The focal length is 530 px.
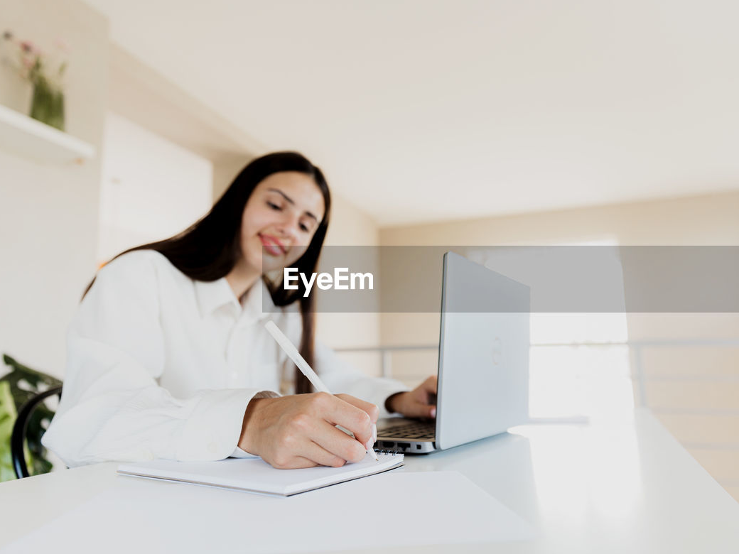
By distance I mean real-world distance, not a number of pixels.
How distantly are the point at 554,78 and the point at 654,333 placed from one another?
3066 mm

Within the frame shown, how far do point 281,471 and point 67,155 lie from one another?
185cm

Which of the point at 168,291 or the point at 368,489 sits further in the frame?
the point at 168,291

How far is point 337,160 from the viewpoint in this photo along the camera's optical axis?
3887mm

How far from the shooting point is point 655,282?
4750 mm

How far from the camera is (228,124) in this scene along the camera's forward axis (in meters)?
3.29

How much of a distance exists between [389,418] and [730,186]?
4.69 meters

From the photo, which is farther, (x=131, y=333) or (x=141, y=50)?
(x=141, y=50)

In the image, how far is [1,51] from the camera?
186 centimetres

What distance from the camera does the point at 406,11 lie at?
225 centimetres

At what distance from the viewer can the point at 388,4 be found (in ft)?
7.26

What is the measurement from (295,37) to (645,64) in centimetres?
172

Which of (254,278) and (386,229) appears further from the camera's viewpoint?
(386,229)

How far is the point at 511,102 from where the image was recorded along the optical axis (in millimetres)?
3009

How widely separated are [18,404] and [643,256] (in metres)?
4.82

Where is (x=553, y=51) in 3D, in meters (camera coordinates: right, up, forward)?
(0.89, 1.09, 2.50)

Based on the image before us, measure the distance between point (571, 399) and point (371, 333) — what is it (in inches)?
80.4

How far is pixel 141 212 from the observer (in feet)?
12.6

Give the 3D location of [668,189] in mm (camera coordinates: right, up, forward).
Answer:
(2607, 759, 4477)

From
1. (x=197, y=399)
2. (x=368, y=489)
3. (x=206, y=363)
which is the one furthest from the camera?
(x=206, y=363)

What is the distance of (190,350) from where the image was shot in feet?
3.35

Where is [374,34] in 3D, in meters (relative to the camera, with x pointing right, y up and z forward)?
(0.02, 1.10, 2.41)

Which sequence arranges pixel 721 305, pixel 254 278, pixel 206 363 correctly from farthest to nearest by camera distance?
pixel 721 305 → pixel 254 278 → pixel 206 363
